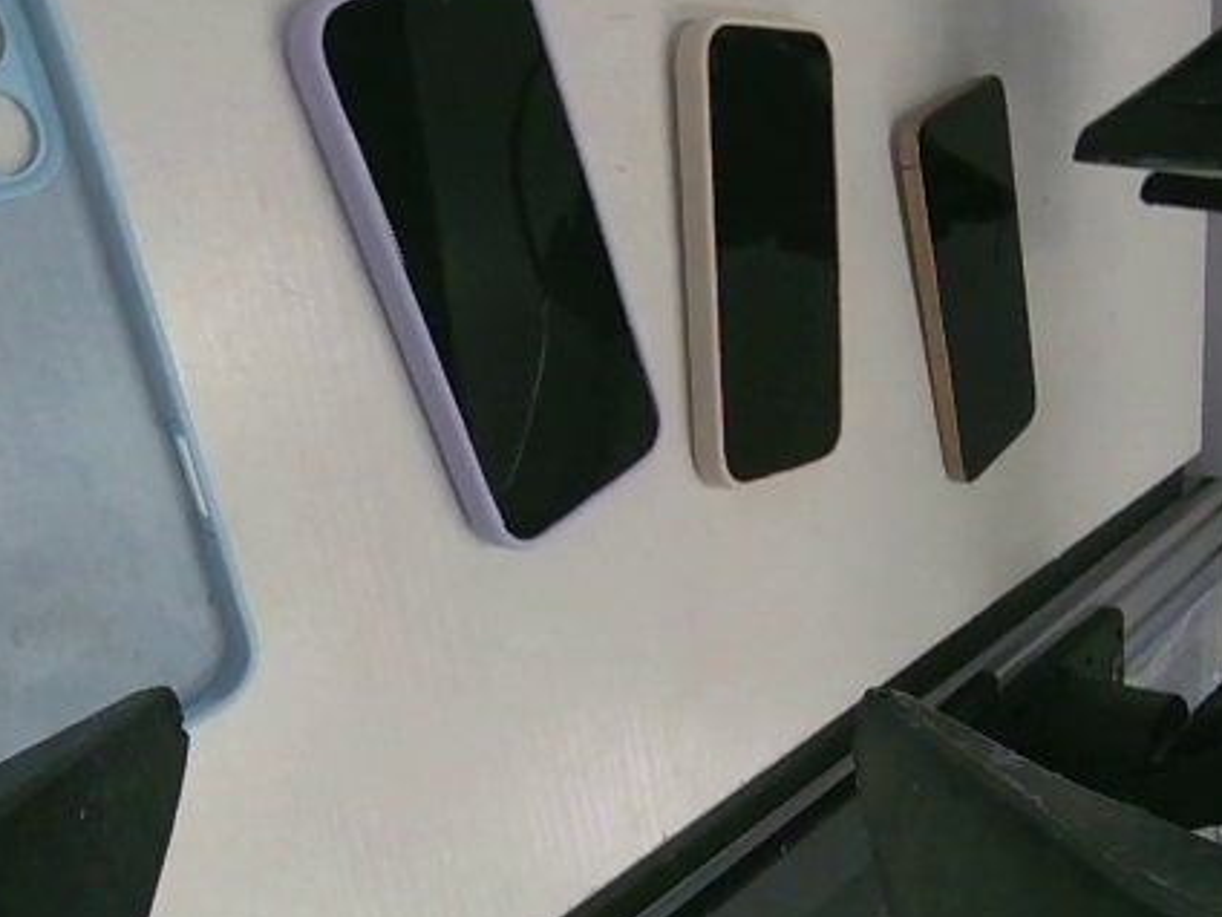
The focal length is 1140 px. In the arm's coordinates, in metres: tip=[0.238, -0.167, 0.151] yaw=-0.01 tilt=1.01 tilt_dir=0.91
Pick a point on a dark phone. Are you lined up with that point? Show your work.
Dark phone: at (768, 73)
Where the gripper would land if it went straight down: (85, 596)
Offset right in the image ≈ 0.221 m
Offset up in the image ≈ 0.148 m
Image right, in the arm's axes = (cos(yaw), sin(yaw)) = (cos(-0.01), sin(-0.01)) = (1.000, -0.010)
Image up, in the arm's axes = (-sin(yaw), cos(yaw)) = (0.010, 1.000)
Move = offset right * image right + offset up * image up = 0.221 * (1.000, -0.010) + 0.148 * (0.010, 1.000) = (0.222, 0.146) m
New position = tip + move = (0.238, -0.167) + (0.222, 0.146) = (0.460, -0.021) m
Distance to move = sqrt(0.222^2 + 0.146^2) = 0.266 m
Lined up (within 0.02 m)? 0.266 >= 0.02, so no
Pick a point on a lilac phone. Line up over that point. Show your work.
Lilac phone: at (422, 73)
Where the gripper would land if it went straight down: (85, 596)
Offset right in the image ≈ 0.083 m
Offset up in the image ≈ 0.122 m
Image right, in the arm's axes = (cos(yaw), sin(yaw)) = (cos(-0.01), sin(-0.01)) = (1.000, -0.010)
Image up, in the arm's axes = (-sin(yaw), cos(yaw)) = (0.010, 1.000)
Move = offset right * image right + offset up * image up = 0.083 * (1.000, -0.010) + 0.122 * (0.010, 1.000) = (0.084, 0.121) m
New position = tip + move = (0.238, -0.167) + (0.084, 0.121) = (0.322, -0.046) m
Distance to move = sqrt(0.084^2 + 0.121^2) = 0.147 m
Lined up before moving (within 0.02 m)? 0.147 >= 0.02, so no
